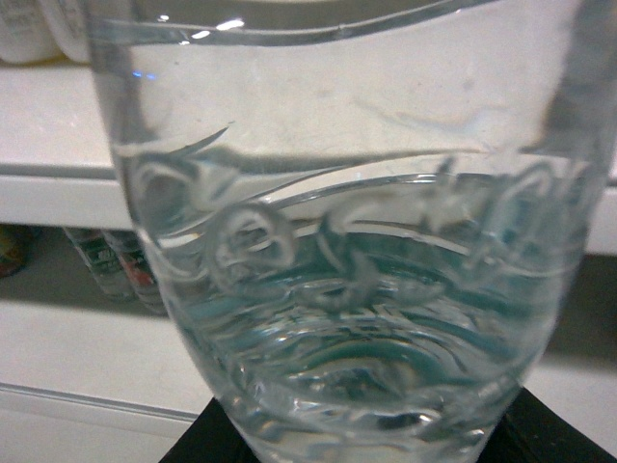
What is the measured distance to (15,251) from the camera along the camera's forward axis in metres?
0.555

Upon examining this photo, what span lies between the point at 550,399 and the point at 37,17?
0.590m

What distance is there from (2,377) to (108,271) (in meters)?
0.153

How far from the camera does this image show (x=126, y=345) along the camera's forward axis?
0.441 m

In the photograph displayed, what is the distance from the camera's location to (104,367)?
1.391 feet

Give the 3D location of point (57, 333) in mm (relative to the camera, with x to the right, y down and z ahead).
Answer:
(-311, 113, 461)

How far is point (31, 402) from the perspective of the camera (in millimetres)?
415

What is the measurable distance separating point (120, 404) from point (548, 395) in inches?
16.73

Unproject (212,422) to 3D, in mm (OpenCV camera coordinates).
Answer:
(-20, 35, 73)

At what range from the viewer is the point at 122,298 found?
48.4 centimetres

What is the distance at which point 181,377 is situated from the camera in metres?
0.408

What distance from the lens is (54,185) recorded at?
0.219 meters

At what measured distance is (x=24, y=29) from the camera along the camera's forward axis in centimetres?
35.5

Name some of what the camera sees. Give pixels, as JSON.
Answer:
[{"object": "clear ribbed plastic water bottle", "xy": [347, 242]}]

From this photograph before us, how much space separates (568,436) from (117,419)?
0.445 m
